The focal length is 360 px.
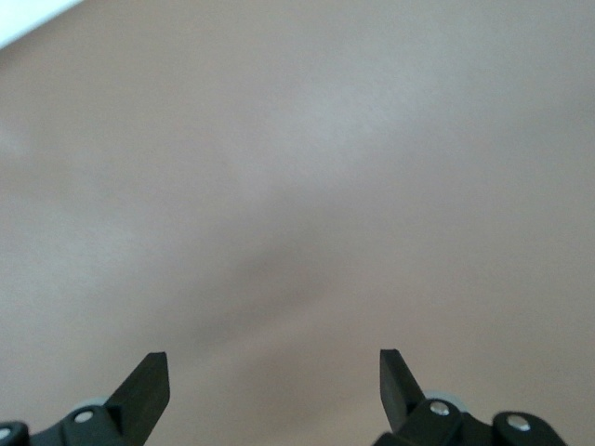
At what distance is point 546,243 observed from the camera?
0.53 metres

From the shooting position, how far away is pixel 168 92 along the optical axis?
517 millimetres

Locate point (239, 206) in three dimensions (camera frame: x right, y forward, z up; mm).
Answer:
(-90, 540, 27)

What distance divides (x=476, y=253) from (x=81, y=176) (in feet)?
2.00

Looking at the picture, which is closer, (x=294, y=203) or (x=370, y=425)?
(x=294, y=203)

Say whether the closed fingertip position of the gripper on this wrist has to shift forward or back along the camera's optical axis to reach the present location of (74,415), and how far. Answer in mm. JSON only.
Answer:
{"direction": "back", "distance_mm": 61}

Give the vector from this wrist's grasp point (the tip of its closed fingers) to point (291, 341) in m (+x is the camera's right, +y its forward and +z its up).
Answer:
(-0.002, 0.408, -0.127)

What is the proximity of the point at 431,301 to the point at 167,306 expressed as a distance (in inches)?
16.28

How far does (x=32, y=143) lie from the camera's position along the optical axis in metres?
0.54

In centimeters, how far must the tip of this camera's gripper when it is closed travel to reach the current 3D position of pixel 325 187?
38.7

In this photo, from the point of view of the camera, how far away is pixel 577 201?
0.52 metres

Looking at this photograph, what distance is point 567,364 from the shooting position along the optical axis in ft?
1.84

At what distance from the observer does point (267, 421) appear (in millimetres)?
596

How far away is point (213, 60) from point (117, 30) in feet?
0.47

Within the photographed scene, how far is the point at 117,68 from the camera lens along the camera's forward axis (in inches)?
20.28

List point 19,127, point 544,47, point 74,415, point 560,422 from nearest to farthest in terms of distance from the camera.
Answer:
point 74,415, point 544,47, point 19,127, point 560,422

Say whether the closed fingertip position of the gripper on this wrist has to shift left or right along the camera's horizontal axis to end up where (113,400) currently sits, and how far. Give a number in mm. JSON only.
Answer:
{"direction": "left", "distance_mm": 49}

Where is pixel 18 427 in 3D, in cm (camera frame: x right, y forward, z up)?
(-7.5, 9.5, -5.4)

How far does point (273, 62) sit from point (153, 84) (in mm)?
176

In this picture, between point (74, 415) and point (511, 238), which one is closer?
point (74, 415)

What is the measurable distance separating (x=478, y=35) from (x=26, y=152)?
0.68 m

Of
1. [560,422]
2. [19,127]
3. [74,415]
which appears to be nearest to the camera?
[74,415]

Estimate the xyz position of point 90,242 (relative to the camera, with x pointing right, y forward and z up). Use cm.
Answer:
(-32.7, 55.9, -2.9)

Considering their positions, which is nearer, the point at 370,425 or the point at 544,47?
the point at 544,47

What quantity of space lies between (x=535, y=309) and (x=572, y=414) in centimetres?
19.2

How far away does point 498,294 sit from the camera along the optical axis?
545mm

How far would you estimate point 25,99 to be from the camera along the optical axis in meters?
0.53
